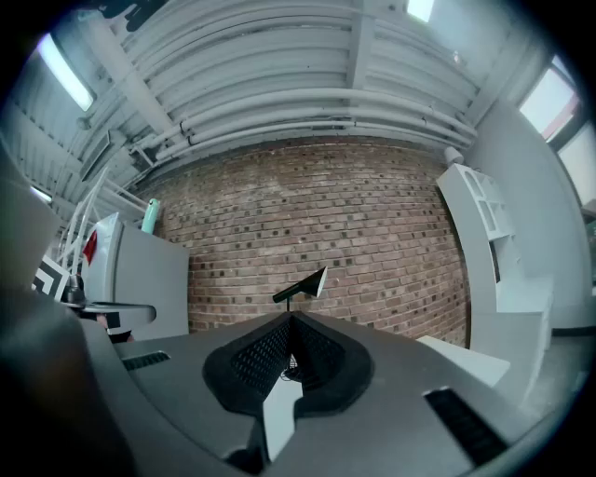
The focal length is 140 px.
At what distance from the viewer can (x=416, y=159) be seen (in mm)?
1073

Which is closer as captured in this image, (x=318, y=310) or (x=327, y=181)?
(x=318, y=310)

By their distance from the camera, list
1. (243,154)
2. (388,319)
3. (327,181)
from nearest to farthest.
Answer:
(388,319) → (327,181) → (243,154)

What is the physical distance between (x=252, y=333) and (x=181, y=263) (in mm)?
966

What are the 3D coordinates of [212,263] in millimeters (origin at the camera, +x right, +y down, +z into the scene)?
(-576, 141, 876)

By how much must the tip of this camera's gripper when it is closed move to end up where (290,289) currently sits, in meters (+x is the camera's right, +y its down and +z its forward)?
(-0.029, 0.175, 0.563)

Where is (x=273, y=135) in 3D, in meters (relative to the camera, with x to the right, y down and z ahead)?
(-0.235, -1.045, 1.177)

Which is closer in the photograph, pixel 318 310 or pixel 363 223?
pixel 318 310

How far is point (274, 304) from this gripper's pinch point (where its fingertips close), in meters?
0.77

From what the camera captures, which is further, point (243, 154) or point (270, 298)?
point (243, 154)

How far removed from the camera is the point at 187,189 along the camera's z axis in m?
1.06

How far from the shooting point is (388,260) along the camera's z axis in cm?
83.4

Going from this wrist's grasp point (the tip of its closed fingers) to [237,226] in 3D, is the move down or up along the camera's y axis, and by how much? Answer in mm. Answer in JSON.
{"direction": "up", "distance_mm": 163}

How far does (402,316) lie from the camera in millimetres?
731

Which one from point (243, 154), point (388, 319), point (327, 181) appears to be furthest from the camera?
point (243, 154)

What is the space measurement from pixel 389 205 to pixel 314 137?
0.93 metres

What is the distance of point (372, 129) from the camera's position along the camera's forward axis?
3.758ft

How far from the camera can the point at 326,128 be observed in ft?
3.84

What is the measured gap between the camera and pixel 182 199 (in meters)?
1.03

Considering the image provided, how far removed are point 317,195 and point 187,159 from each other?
1468mm

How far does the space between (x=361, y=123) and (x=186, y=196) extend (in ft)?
5.64

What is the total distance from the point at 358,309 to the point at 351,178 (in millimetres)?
940

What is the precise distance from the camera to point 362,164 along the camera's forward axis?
41.28 inches

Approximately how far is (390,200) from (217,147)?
1695 millimetres

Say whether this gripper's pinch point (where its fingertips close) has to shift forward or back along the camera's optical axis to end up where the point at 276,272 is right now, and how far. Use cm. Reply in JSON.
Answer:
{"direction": "forward", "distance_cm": 74.1}

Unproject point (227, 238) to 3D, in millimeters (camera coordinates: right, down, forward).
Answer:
(-480, -25, 916)

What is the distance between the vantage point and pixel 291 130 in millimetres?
1166
